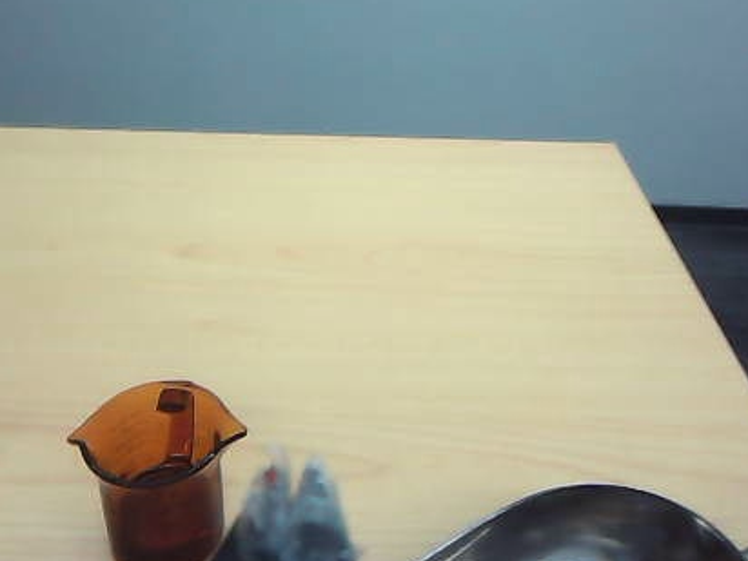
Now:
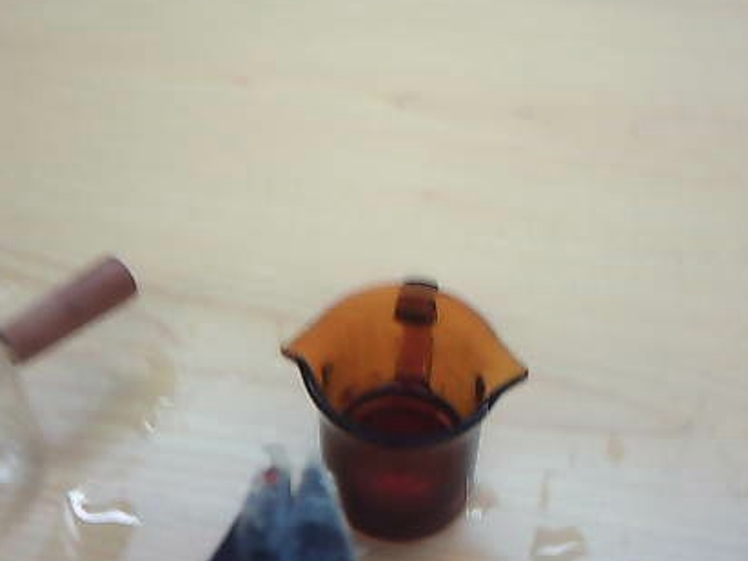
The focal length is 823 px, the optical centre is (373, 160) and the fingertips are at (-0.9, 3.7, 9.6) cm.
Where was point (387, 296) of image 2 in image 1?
[152, 393]
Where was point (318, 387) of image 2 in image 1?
[98, 463]
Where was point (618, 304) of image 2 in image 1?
[343, 389]
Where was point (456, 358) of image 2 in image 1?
[203, 431]
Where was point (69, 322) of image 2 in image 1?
out of view
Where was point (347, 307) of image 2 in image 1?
[121, 403]
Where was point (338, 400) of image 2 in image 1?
[117, 472]
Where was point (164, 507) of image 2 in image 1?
out of view
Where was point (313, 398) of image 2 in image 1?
[94, 472]
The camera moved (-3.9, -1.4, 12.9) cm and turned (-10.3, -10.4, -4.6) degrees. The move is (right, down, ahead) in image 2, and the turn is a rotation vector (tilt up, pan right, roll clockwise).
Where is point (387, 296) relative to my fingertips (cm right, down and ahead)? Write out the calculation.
Match in image 1: (152, 393)
Lens distortion: small
Without the rotation = (152, 393) rotated by (10.3, 10.4, 4.6) degrees = (300, 223)
Disparity in x = 300 - 387 = -87 px
Pixels from centre = 300 - 373 = -73 px
Depth = (focal length * move right - pixels from centre * move ahead) / disparity = (823 * (-3.9) - (-73) * 12.9) / (-87) = (-3209.7 - (-941.7)) / (-87) = -2268 / (-87) = 26.1 cm
Right of the camera = (x - centre x) * depth / focal length = (387 - 373) * 26.1 / 823 = 0.4 cm
Down from the camera = (y - centre y) * depth / focal length = (296 - 160) * 26.1 / 823 = 4.3 cm
From the fingertips = (right, down, depth) - fingertips = (0.4, 4.3, 26.1) - (-0.9, 3.7, 9.6) = (1.3, 0.6, 16.5) cm
If I closed now, would that point be between the fingertips? no
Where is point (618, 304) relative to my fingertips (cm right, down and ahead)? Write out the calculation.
Match in image 1: (343, 389)
Lens distortion: small
Without the rotation = (343, 389) rotated by (10.3, 10.4, 4.6) degrees = (480, 239)
Disparity in x = 480 - 618 = -138 px
Pixels from centre = 480 - 373 = 107 px
Depth = (focal length * move right - pixels from centre * move ahead) / disparity = (823 * (-3.9) - 107 * 12.9) / (-138) = (-3209.7 - 1380.3) / (-138) = -4590 / (-138) = 33.3 cm
Right of the camera = (x - centre x) * depth / focal length = (618 - 373) * 33.3 / 823 = 9.9 cm
Down from the camera = (y - centre y) * depth / focal length = (304 - 160) * 33.3 / 823 = 5.8 cm
From the fingertips = (right, down, depth) - fingertips = (9.9, 5.8, 33.3) - (-0.9, 3.7, 9.6) = (10.8, 2.1, 23.7) cm
If I closed now, would that point be between the fingertips? no
